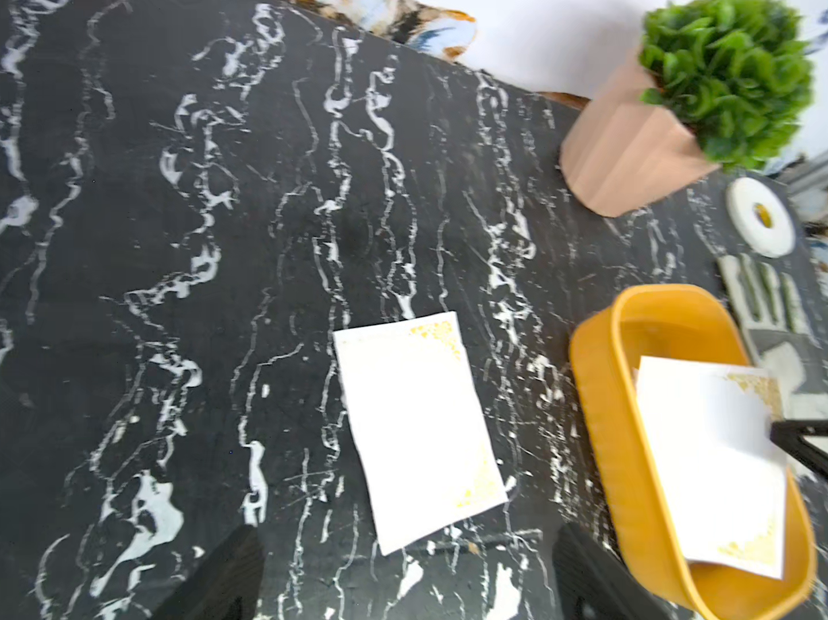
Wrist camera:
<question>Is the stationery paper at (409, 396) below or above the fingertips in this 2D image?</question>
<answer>Above.</answer>
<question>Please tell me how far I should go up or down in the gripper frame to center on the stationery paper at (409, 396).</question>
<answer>Down: 3.3 inches.</answer>
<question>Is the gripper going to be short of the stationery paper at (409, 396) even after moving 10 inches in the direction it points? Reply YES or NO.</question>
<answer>NO.</answer>
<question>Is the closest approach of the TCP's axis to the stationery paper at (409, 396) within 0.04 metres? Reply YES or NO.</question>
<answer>NO.</answer>
